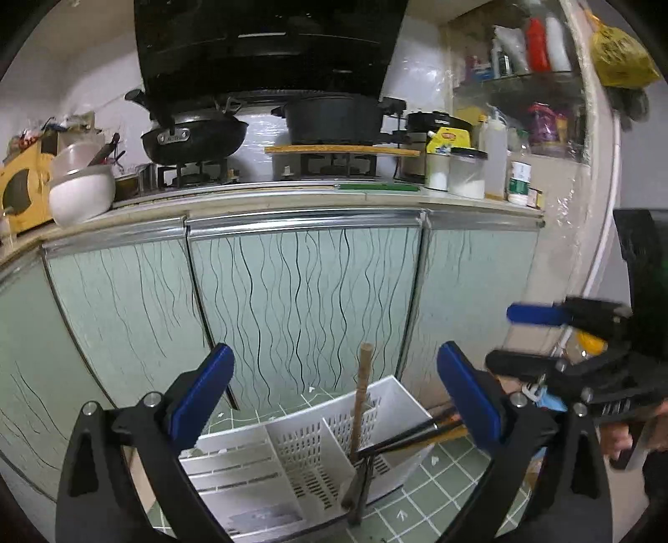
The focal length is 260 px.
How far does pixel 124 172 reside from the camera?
57.8 centimetres

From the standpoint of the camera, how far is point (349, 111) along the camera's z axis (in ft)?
1.829

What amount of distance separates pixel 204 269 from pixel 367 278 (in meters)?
0.317

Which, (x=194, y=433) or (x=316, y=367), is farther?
(x=316, y=367)

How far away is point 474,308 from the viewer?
1.976 ft

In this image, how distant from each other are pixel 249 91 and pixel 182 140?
43.9 centimetres

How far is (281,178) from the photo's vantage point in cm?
55.8

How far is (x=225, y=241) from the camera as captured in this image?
0.422 meters

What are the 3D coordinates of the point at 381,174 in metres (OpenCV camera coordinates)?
(0.193, -0.408, 0.961)

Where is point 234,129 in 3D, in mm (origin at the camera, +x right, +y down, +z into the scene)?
(-265, -392, 567)

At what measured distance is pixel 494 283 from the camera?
23.02 inches

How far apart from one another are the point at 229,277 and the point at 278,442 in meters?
0.325

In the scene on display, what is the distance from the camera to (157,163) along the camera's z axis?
533 mm

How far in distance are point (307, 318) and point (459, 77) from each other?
116.8 cm

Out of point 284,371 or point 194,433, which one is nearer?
point 194,433

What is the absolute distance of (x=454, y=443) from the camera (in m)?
0.320

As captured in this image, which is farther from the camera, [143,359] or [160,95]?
[160,95]
